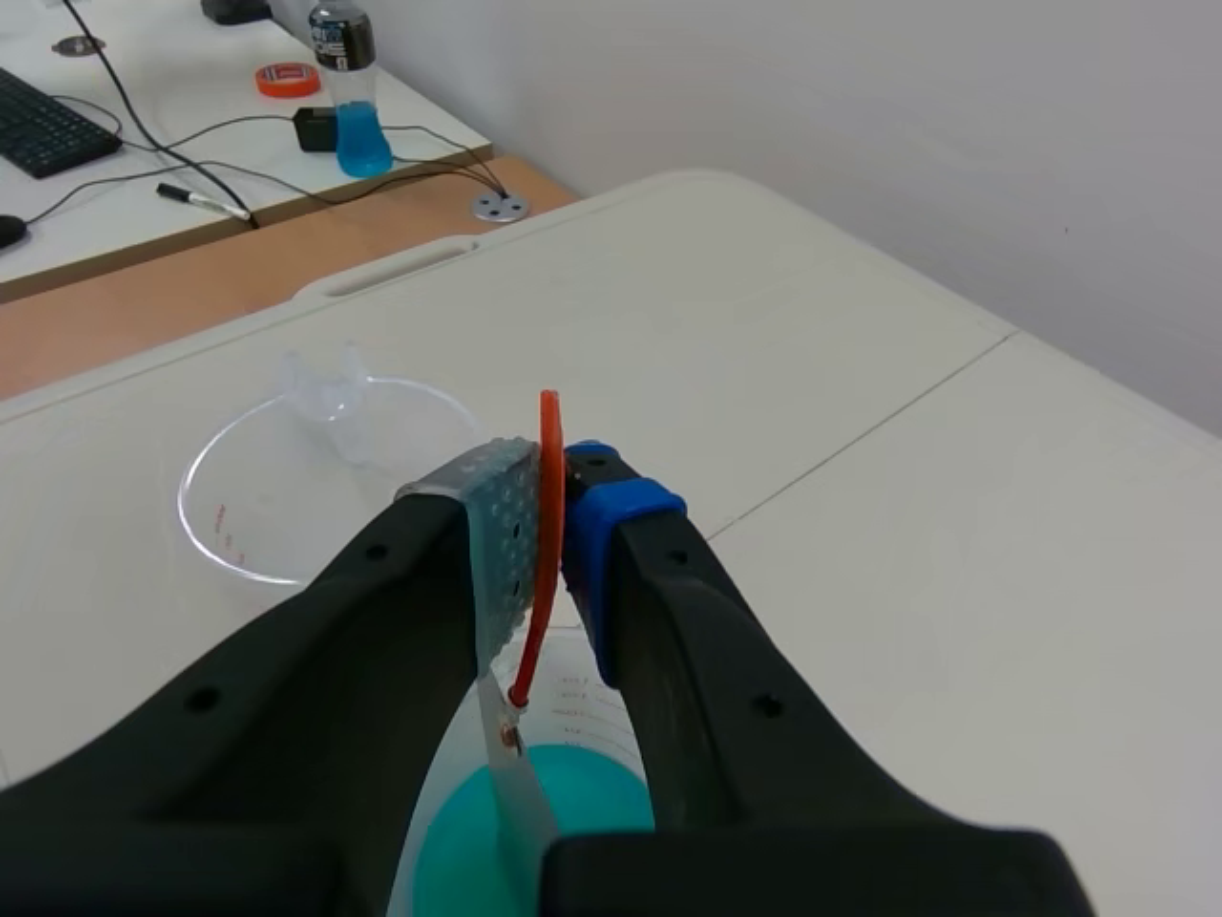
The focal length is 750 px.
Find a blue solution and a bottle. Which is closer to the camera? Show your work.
Blue solution: pixel (363, 151), depth ≈ 96.3 cm
Bottle: pixel (340, 29), depth ≈ 84.4 cm
Comparison: 84.4 < 96.3
Closer: bottle
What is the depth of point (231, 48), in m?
1.247
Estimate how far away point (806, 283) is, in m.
0.481
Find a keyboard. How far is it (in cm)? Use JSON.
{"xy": [48, 138], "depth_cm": 96.7}
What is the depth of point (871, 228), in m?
0.669
